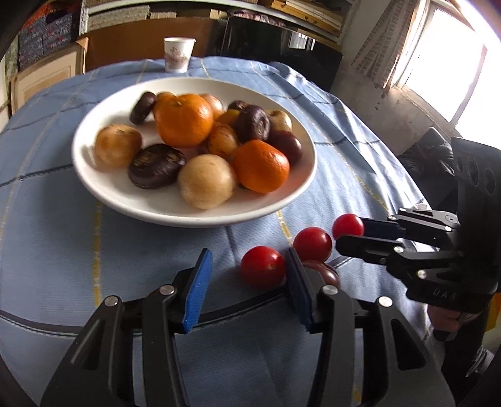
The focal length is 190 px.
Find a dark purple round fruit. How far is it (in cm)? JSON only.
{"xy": [282, 140], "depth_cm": 17.2}
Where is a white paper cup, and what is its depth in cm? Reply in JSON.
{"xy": [178, 48], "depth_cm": 29.1}
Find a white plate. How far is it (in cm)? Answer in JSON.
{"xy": [164, 207], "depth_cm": 13.1}
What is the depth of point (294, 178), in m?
0.169
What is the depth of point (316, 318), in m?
0.064
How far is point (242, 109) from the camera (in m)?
0.156
